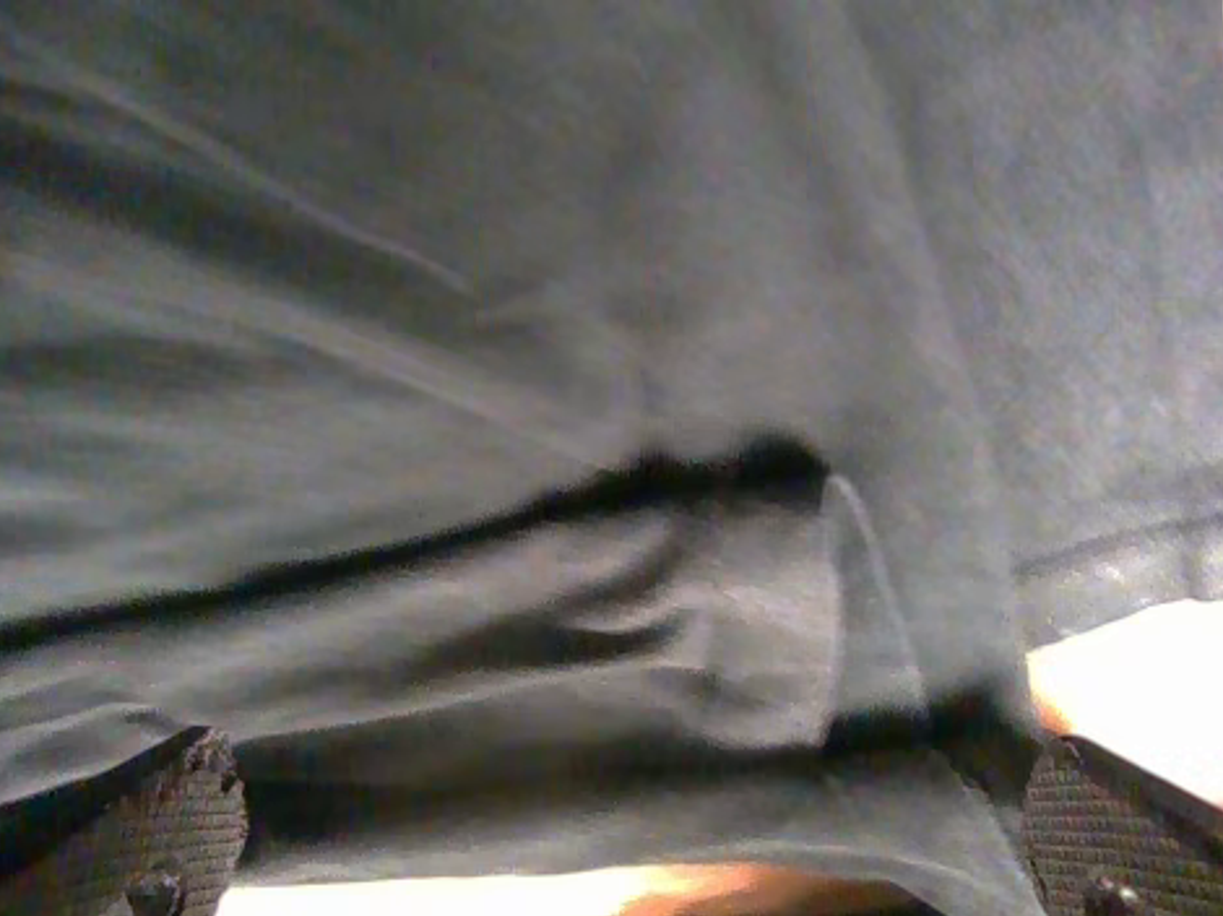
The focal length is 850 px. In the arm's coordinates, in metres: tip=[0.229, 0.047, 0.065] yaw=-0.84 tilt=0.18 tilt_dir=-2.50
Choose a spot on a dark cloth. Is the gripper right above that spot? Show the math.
Dark cloth: pixel (516, 399)
Going straight down, the gripper lands at: (641, 426)
Offset right in the picture ≈ -0.023 m
Offset up in the picture ≈ 0.006 m
Picture right, in the arm's axes = (cos(yaw), sin(yaw)) = (cos(-0.84), sin(-0.84)) = (0.667, -0.745)
Picture up, in the arm's axes = (-sin(yaw), cos(yaw)) = (0.745, 0.667)
Move = offset right × picture right + offset up × picture up = -0.023 × (0.667, -0.745) + 0.006 × (0.745, 0.667) = (-0.011, 0.021) m
Goal = tip + move = (0.229, 0.047) + (-0.011, 0.021) = (0.218, 0.068) m
Length of the move = √((-0.011)² + 0.021²) = 0.024 m
Lined up (within 0.02 m)? 0.024 ≥ 0.02, so no
